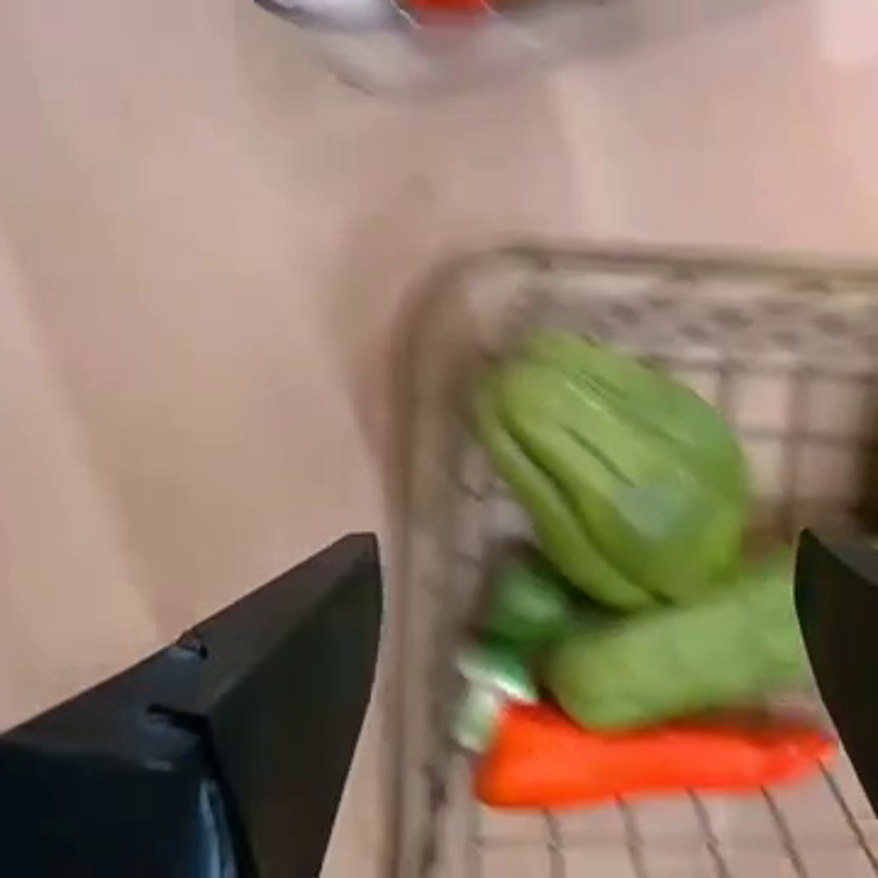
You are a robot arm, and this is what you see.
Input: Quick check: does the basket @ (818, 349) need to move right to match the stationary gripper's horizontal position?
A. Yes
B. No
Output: B.
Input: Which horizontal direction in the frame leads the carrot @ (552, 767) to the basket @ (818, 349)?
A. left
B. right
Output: B.
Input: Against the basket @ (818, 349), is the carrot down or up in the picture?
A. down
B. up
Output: A.
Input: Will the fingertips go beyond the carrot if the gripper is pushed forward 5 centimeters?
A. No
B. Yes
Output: A.
